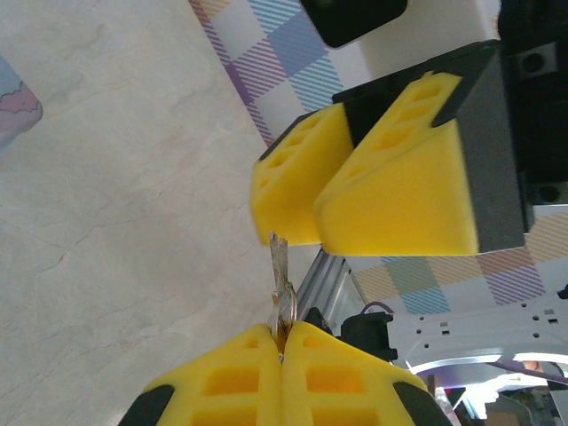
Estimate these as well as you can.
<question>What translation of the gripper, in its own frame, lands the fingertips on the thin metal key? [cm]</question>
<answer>Right by 0.0 centimetres, up by 1.0 centimetres, forward by 0.0 centimetres</answer>
